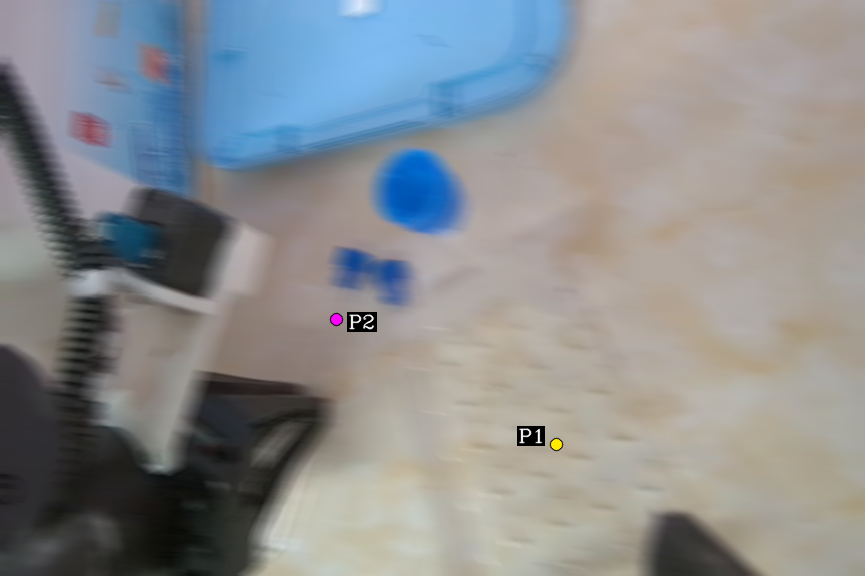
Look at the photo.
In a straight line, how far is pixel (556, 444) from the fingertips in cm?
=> Around 18 centimetres
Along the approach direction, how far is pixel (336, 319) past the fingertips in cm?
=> Around 20 centimetres
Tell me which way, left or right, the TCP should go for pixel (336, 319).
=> Left
